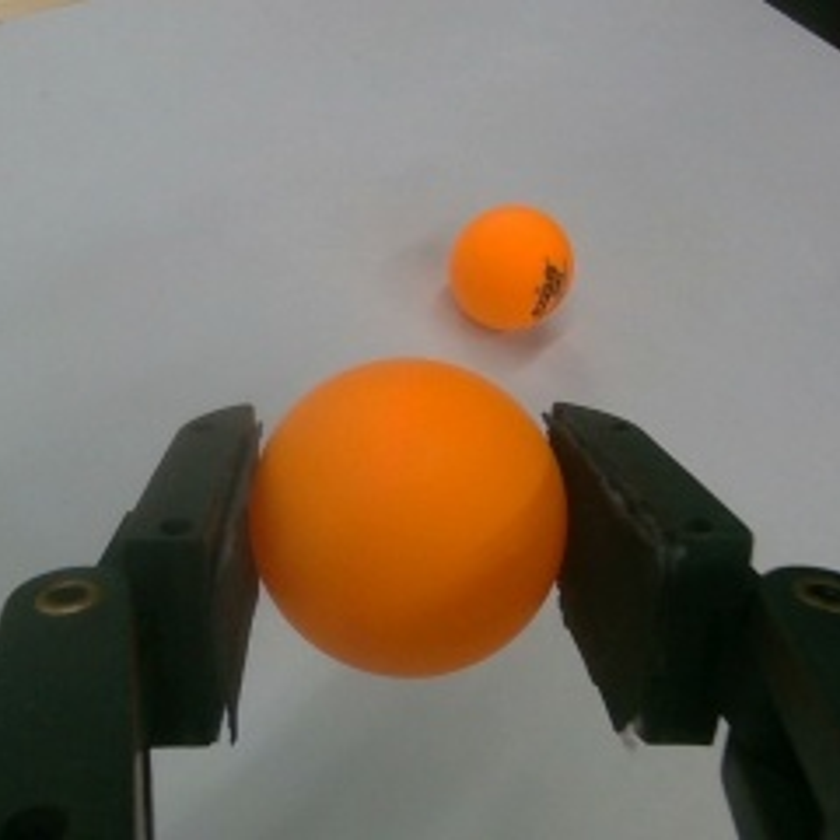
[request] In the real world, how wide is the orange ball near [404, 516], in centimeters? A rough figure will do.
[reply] 3 centimeters
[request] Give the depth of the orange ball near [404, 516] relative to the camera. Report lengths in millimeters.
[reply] 71 millimeters
